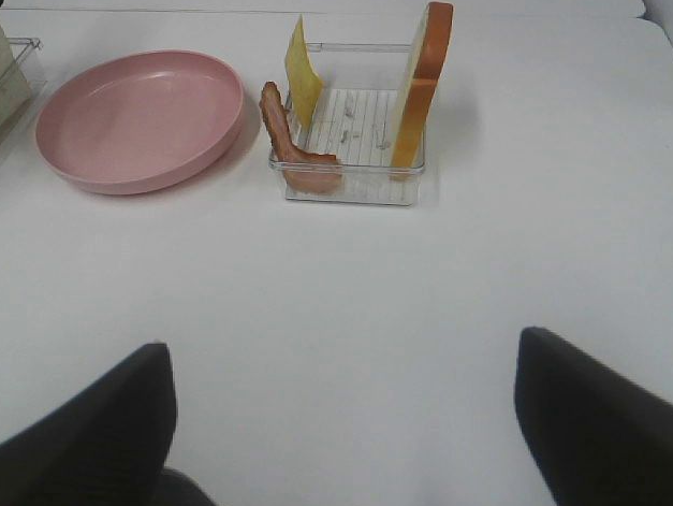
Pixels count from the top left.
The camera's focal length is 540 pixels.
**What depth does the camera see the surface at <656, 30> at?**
I'd say 629 millimetres.

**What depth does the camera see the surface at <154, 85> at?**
I'd say 597 millimetres.

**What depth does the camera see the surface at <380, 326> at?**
I'd say 403 millimetres.

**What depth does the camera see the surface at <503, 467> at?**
I'd say 337 millimetres.

